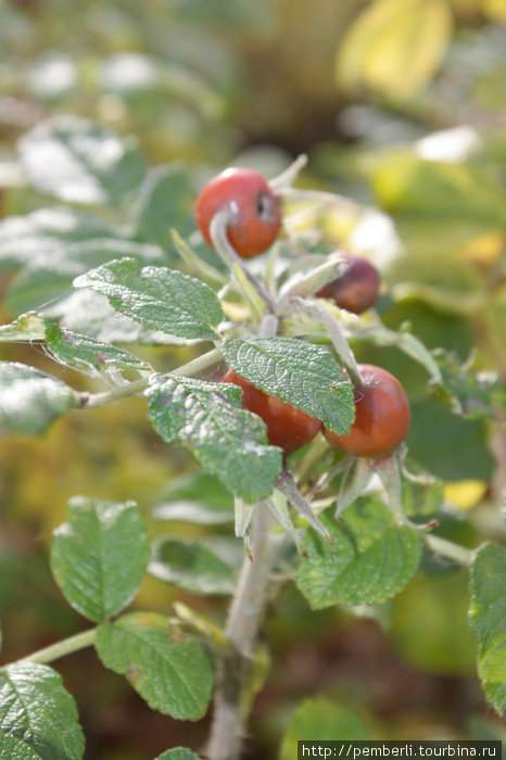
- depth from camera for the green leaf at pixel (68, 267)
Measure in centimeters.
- Approx. 28.5 cm.
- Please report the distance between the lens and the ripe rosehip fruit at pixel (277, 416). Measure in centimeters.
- Approx. 20.9 cm.
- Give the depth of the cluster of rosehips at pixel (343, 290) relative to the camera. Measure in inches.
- Approx. 9.8 in.
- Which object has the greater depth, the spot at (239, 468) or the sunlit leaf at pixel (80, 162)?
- The sunlit leaf at pixel (80, 162).
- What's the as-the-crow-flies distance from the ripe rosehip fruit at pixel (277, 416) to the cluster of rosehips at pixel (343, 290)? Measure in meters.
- Approx. 0.051 m.
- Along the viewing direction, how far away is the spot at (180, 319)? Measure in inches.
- Approx. 8.2 in.
